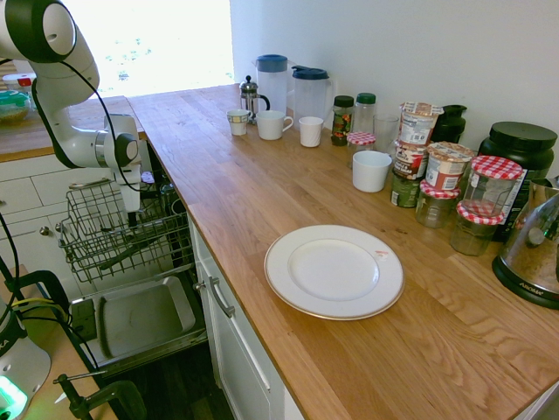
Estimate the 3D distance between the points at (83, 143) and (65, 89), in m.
0.198
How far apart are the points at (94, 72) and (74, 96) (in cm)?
6.3
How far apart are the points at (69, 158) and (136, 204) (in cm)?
19.5
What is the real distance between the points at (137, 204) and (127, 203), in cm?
2.7
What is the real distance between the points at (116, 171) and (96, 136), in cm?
12.4
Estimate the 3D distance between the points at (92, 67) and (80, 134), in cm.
23.0
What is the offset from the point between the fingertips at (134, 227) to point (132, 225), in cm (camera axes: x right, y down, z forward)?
0.1, -0.6, -1.6
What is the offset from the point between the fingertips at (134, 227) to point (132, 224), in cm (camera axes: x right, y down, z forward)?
0.2, -0.9, -1.7
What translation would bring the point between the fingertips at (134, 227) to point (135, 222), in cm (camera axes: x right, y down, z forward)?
1.2, -1.4, -1.5
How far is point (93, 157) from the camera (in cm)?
82.7
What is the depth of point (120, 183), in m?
0.908
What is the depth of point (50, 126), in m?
0.756
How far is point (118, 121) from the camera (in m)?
0.878
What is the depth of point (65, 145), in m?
0.808
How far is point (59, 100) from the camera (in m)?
0.673
